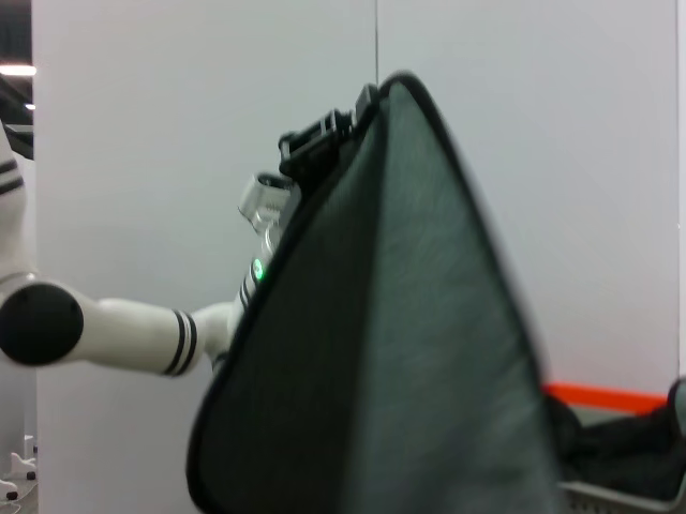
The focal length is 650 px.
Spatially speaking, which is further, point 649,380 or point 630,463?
point 649,380

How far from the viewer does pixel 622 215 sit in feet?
2.785

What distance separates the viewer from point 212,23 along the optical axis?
782 millimetres

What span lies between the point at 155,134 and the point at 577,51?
53.1cm

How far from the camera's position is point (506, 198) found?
32.88 inches

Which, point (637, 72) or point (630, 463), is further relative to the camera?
point (637, 72)

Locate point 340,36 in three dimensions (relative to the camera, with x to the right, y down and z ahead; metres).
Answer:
(-0.012, -0.273, 0.801)

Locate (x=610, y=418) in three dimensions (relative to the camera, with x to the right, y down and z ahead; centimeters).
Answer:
(29.9, 18.4, 75.4)

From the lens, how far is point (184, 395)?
78.7 centimetres

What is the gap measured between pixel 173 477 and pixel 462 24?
656 mm

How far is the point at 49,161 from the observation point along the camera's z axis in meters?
0.755

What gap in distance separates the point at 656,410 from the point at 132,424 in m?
0.597

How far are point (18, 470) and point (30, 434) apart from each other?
20.7cm

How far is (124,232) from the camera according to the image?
2.528 feet

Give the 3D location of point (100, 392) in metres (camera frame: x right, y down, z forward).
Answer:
(-0.295, 0.158, 0.771)

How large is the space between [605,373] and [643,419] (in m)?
0.142

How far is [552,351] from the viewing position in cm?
84.7

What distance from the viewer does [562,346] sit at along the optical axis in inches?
33.36

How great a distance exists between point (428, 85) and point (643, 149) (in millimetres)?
292

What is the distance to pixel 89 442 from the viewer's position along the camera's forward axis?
76.8 cm
